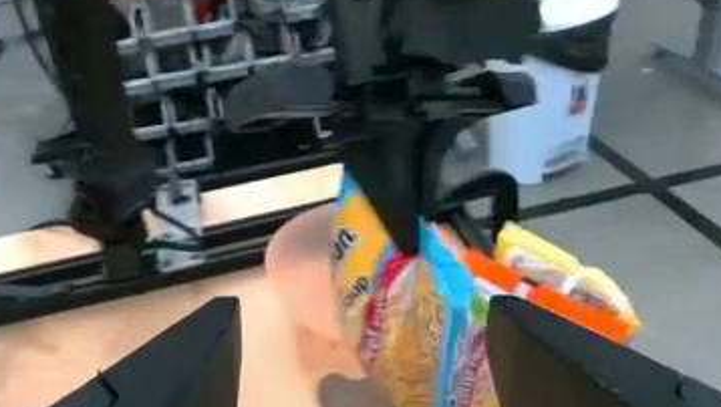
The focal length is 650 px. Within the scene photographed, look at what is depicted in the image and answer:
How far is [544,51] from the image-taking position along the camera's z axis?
2.078 meters

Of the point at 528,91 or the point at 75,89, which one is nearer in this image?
the point at 528,91

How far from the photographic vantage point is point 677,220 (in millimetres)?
2162

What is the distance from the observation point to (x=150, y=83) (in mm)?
2172

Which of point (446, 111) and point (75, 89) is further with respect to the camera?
point (75, 89)

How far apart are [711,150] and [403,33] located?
2510mm

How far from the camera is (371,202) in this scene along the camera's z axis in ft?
1.214

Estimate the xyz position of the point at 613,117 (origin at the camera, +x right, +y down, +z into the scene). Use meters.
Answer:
(1.023, -0.349, 2.764)

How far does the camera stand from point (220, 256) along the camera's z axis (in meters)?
0.717

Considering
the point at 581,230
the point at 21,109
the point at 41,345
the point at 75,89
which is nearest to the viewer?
the point at 75,89

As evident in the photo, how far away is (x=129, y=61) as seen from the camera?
2.163 meters

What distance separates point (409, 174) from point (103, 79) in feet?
1.146

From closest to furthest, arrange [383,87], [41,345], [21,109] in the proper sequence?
1. [383,87]
2. [41,345]
3. [21,109]

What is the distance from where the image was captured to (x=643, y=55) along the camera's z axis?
3.251m

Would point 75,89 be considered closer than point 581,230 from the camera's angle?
Yes

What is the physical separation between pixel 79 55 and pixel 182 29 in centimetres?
168.5

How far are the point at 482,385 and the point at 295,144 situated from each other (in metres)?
2.058

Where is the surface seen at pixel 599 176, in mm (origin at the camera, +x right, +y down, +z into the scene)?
(844, -97, 2411)

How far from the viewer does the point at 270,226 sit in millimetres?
764

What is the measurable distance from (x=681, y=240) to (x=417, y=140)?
196.6 centimetres

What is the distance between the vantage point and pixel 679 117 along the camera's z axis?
271.5 centimetres

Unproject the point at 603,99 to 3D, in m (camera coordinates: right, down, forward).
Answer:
(1.034, -0.446, 2.908)

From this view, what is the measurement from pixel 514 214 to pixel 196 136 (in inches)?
68.30
